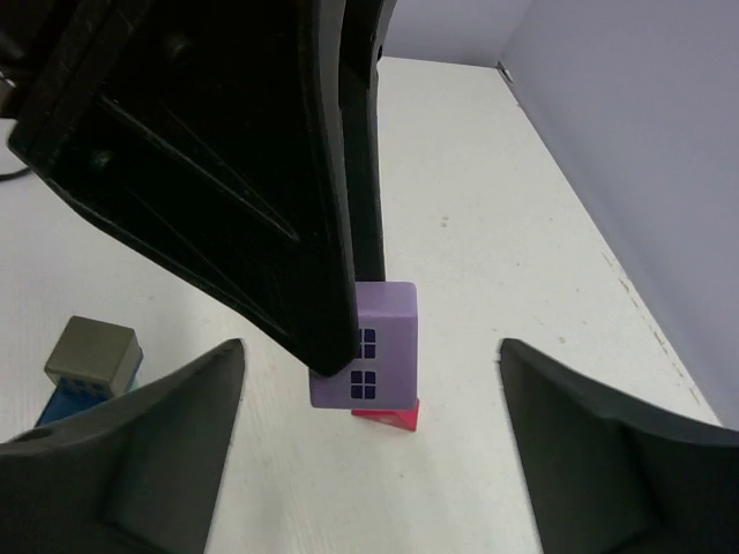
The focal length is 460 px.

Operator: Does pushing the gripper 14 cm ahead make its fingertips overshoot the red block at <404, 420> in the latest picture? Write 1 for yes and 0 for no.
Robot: 1
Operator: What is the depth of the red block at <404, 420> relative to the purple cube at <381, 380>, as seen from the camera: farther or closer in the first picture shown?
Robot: Farther
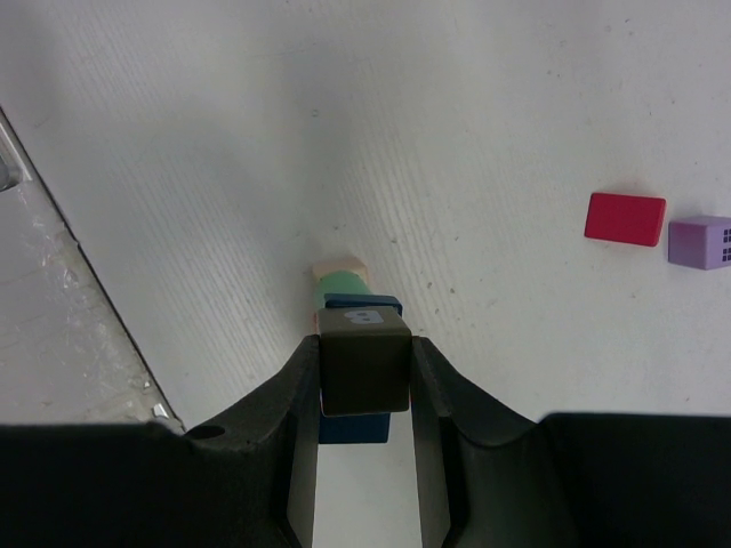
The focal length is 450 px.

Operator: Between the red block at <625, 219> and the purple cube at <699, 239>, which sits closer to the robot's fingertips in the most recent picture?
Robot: The red block
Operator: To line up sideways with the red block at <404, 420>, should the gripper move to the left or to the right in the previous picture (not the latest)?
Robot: Right
